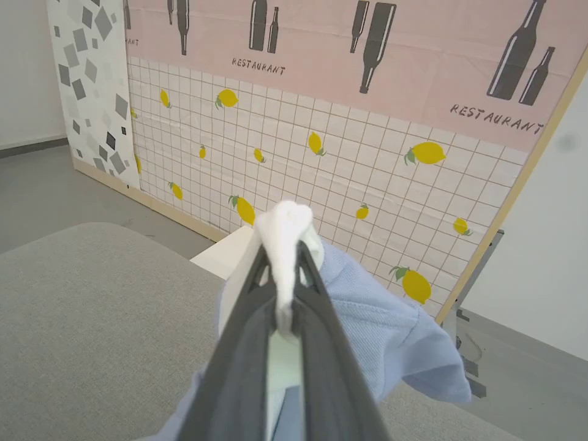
<question>Estimate depth: point 407,59. In cm, please. Number only.</question>
<answer>66.4</answer>
<question>Estimate depth: point 65,59. In cm, please. Number only.</question>
<answer>121.7</answer>
<question>Estimate depth: point 197,125. In cm, please. Number only.</question>
<answer>100.4</answer>
